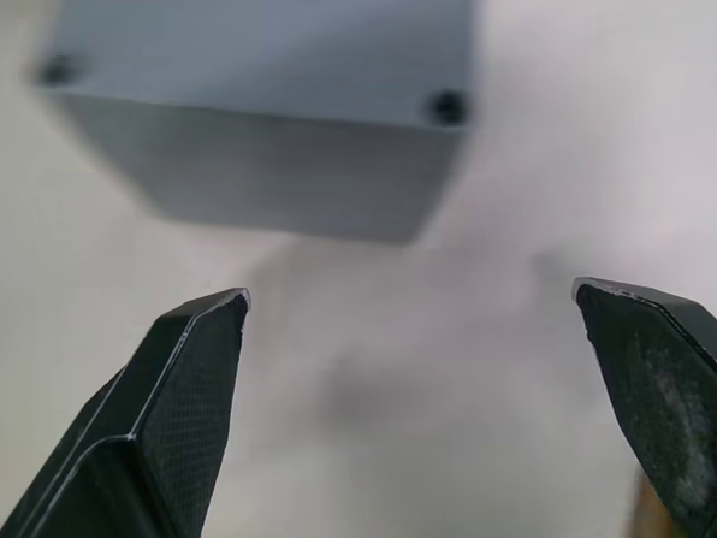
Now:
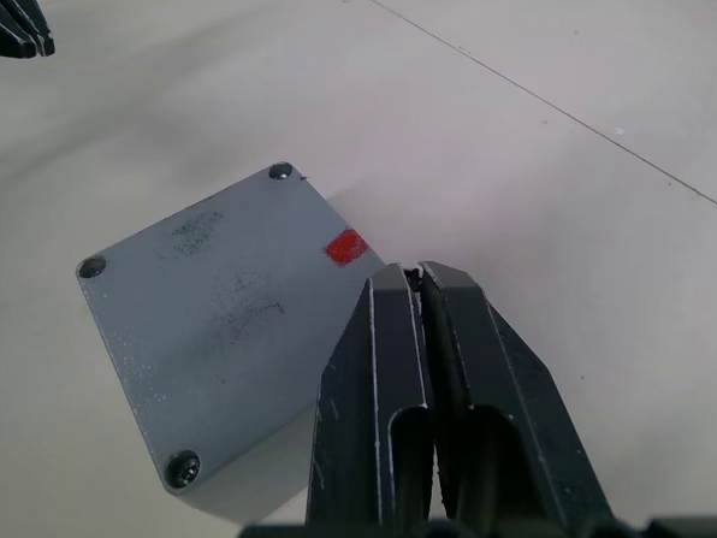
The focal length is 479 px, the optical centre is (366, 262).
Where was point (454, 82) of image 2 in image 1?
out of view
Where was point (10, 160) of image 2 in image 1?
out of view
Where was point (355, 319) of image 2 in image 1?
on the gripper
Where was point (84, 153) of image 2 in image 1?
out of view
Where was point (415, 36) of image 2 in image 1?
out of view
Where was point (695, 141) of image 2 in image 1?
out of view
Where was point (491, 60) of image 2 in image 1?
out of view
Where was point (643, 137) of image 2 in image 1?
out of view
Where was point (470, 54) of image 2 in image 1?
out of view
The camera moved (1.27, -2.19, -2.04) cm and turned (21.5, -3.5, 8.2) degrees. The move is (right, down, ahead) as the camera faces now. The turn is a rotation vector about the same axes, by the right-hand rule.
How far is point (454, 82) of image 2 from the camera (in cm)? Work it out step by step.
In image 1: out of view, so can't triangulate
Estimated depth ≈ 26.9 cm
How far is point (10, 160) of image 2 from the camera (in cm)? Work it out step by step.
In image 1: out of view, so can't triangulate
Estimated depth ≈ 24.4 cm
